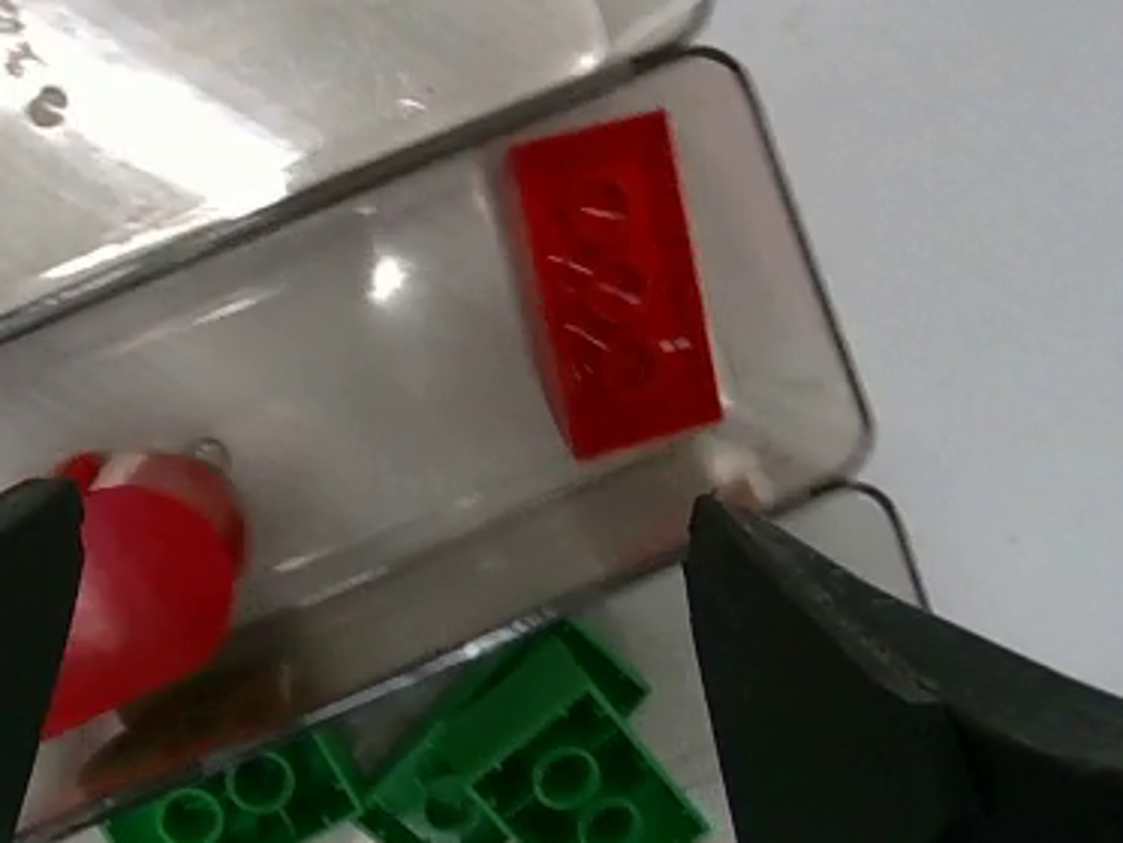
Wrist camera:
Operator: From the camera's view, which side of the rounded red brick near column 146, row 573 should you push, left or right, to slide it away from the flat red brick near column 615, row 284?
Robot: right
Operator: Which side of the rounded red brick near column 146, row 573 would I tap, right or left as seen in the image, to move it closer to the flat red brick near column 615, row 284?
Robot: left
Operator: Were the tray near column 64, row 106 exchanged with an item placed at the very middle of the picture, in which direction, right or left, would the item be carried?
Robot: left
